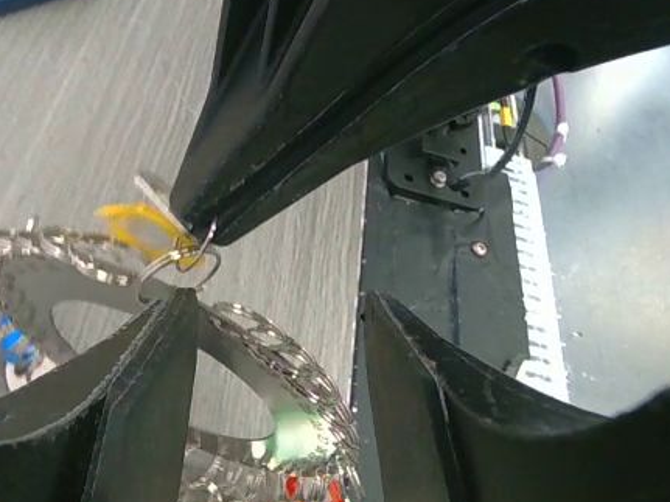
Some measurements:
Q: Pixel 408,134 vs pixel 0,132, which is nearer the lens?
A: Pixel 408,134
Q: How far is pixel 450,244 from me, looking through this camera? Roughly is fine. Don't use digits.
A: Thirty-nine centimetres
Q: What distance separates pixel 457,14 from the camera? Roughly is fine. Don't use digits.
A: Nine centimetres
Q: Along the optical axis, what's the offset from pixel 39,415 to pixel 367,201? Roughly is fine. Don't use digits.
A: Thirty-two centimetres
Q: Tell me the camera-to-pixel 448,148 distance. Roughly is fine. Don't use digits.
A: Forty-three centimetres
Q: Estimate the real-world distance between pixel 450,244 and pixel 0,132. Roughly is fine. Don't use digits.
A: Twenty-eight centimetres
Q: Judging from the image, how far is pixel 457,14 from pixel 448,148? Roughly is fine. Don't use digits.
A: Thirty-five centimetres
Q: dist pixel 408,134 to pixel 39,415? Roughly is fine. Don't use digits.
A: Seven centimetres
